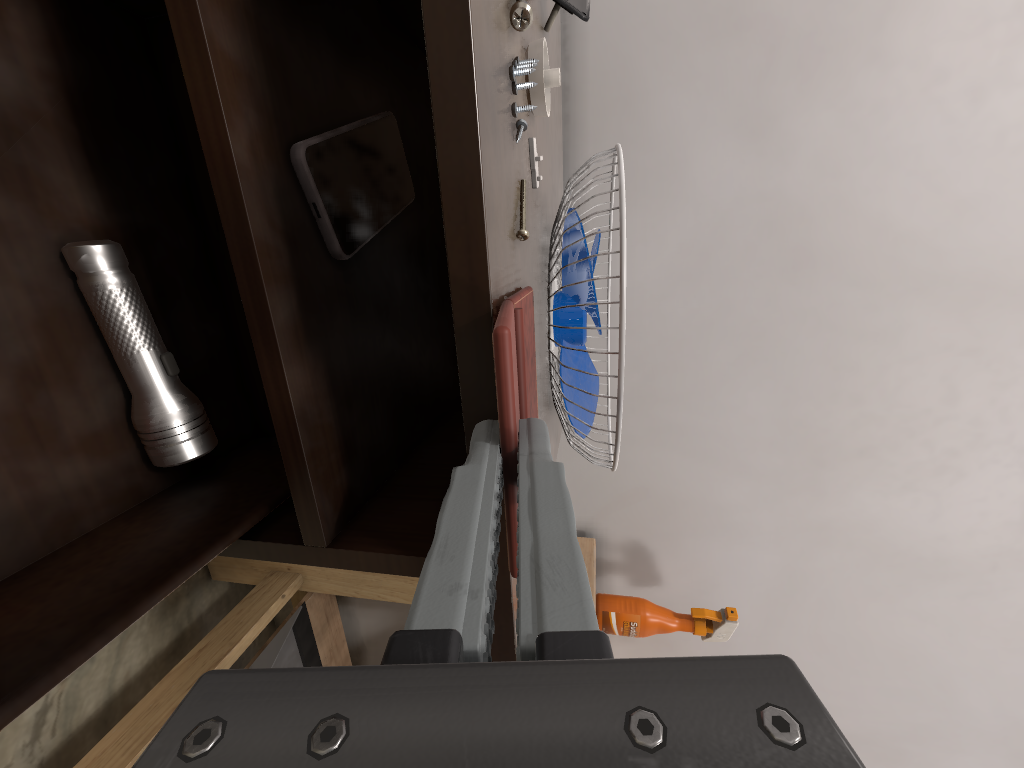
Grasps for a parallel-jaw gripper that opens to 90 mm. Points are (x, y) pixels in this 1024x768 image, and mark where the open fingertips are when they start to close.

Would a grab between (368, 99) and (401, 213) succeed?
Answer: No

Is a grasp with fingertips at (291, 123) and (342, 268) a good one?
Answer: No

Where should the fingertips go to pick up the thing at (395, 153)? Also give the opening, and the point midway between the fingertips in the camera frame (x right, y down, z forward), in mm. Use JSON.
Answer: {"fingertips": [[340, 111], [381, 235]], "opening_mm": 90, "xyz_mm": [-118, -162, 321]}

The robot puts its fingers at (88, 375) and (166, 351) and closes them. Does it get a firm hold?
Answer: Yes

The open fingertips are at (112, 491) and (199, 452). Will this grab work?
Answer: No

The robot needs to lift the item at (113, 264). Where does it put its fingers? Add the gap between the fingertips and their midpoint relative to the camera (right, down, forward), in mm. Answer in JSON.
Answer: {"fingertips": [[77, 366], [169, 350]], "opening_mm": 62, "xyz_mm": [-285, -20, 302]}

